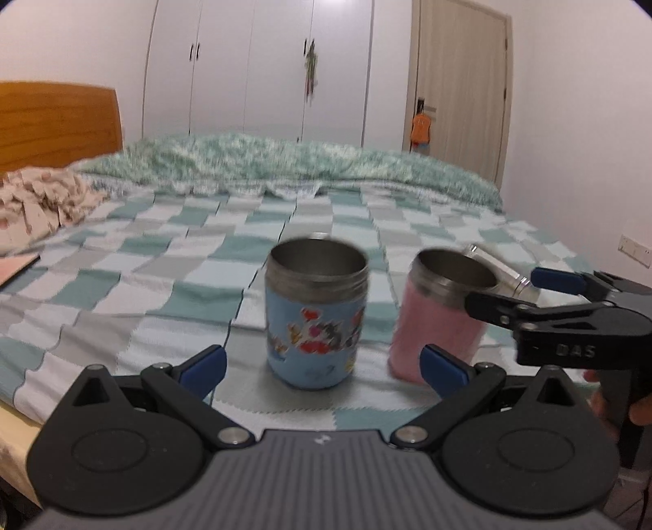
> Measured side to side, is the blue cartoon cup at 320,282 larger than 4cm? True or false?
True
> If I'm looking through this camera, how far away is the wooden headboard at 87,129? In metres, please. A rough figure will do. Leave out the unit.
1.18
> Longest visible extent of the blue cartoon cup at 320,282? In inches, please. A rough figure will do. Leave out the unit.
5
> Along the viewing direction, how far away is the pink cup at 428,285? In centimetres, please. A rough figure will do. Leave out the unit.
22
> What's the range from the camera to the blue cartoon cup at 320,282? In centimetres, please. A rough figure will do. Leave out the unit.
20
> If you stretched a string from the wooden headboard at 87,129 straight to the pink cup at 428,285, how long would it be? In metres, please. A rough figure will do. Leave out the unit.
1.90
